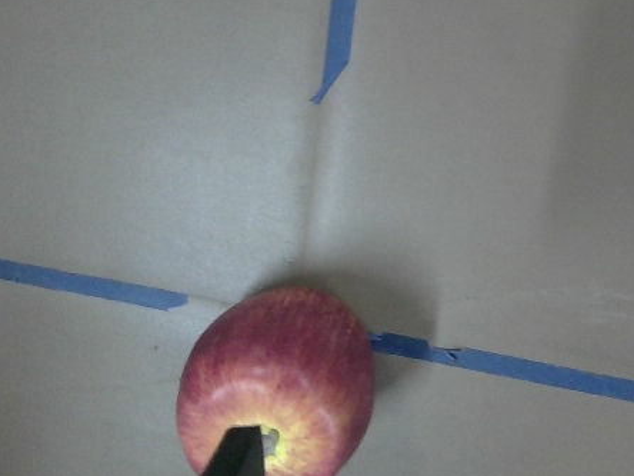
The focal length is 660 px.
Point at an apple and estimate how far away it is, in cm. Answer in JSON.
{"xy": [282, 365], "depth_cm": 23.8}
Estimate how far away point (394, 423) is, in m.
0.300
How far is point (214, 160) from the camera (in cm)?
28.4
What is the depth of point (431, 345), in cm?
28.9
